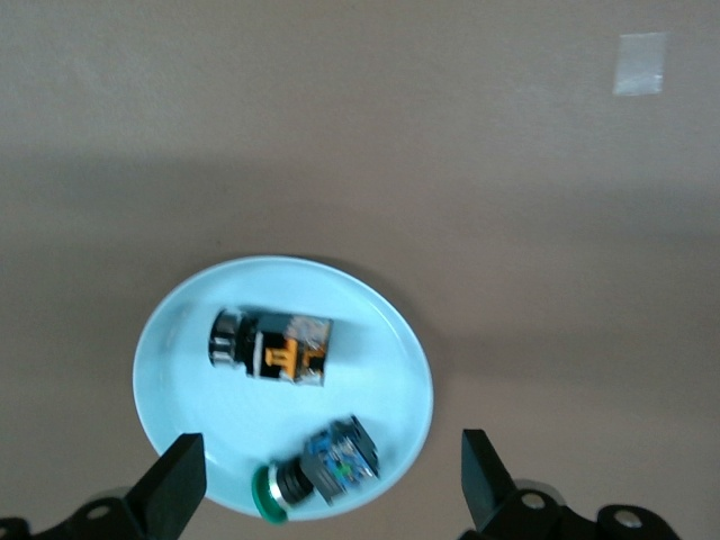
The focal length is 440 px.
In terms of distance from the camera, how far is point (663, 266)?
26.2cm

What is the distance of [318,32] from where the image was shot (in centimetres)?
22.9

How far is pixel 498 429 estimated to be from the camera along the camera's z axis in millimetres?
297

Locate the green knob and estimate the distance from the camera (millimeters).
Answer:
[326,468], 271 millimeters

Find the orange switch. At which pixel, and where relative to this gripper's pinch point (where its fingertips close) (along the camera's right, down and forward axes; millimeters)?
[276,347], offset (-38, -23, 75)

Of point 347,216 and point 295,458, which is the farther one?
point 295,458

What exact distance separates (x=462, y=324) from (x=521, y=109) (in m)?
0.130

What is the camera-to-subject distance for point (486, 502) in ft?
0.388

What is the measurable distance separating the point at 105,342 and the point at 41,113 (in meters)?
0.142

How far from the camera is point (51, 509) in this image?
325 mm

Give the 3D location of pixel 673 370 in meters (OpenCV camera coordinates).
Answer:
(0.202, 0.062, 0.282)

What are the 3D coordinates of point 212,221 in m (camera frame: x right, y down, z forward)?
(-0.090, -0.032, 0.259)

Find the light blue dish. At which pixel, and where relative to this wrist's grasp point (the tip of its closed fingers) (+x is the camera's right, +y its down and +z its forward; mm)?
(383, 338), offset (23, -23, 109)

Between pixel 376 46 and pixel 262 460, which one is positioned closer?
pixel 376 46

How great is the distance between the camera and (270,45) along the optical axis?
0.231 meters

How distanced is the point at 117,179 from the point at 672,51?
1.030ft

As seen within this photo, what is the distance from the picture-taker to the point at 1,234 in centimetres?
26.4

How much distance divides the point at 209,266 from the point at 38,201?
0.107 metres

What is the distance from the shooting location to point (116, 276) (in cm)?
27.1

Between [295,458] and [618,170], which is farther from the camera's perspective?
[295,458]
